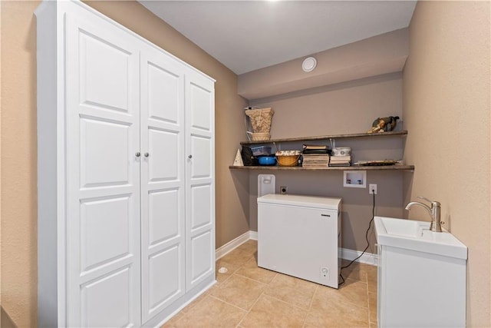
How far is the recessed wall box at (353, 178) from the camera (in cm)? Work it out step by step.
Endpoints: (343, 179), (366, 179)
Real size ≈ 28.0 cm
Apparent size = 366 - 343 = 23 px
Focal length ≈ 200 px
Distance from the camera = focal length * real size / apparent size = 200 * 28.0 / 23 = 243.5 cm
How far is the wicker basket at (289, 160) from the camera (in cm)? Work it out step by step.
Endpoints: (276, 160), (299, 160)
Real size ≈ 27.6 cm
Apparent size = 299 - 276 = 23 px
Distance from the camera = focal length * real size / apparent size = 200 * 27.6 / 23 = 240.0 cm
